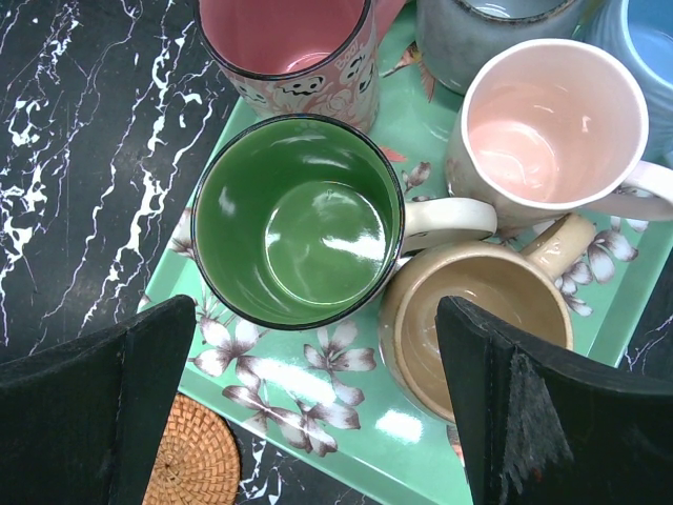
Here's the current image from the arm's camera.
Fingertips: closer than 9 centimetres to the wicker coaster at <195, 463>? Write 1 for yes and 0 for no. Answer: 0
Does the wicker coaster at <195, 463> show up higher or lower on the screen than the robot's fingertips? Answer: lower
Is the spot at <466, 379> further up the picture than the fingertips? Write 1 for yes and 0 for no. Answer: 0
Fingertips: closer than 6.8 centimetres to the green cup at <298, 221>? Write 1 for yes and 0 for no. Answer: 0
